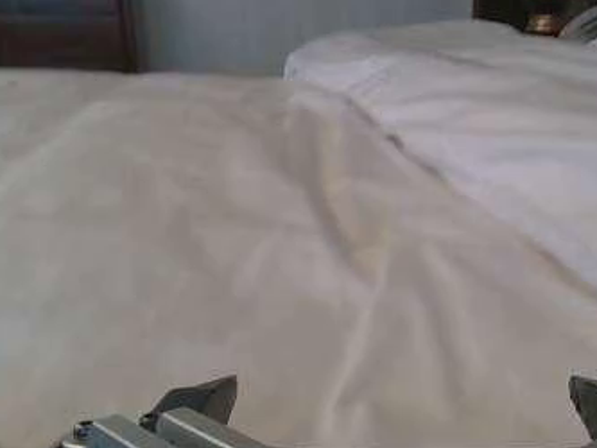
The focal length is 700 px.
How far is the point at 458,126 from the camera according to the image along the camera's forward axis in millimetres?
596

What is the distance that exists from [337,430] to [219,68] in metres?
3.121

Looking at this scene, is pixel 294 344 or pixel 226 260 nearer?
pixel 294 344

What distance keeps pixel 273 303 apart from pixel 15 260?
0.176m

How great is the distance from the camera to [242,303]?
414mm

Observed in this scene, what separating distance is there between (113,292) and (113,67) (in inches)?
100.25

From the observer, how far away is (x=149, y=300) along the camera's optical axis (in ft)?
1.377

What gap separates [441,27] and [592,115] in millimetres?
954

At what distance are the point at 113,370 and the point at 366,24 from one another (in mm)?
3145

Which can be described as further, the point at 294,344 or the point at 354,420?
the point at 294,344

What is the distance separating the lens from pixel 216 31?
324.5 centimetres

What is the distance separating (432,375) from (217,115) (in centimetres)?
57.8

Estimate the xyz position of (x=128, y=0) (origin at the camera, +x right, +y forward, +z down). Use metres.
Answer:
(-0.638, 2.739, -0.846)

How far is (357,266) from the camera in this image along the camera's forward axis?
450 millimetres

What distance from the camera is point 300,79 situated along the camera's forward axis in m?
1.304

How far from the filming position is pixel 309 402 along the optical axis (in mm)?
329

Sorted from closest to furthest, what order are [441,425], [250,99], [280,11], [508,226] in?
[441,425]
[508,226]
[250,99]
[280,11]

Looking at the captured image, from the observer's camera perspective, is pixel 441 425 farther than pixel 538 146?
No

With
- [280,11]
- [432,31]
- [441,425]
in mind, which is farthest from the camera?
[280,11]

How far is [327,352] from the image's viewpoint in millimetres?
365

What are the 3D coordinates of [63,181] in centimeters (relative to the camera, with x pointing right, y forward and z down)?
(-19.4, 60.7, -3.5)

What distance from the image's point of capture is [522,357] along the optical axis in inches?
13.47

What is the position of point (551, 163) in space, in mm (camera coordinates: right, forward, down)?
(170, 458, -40)
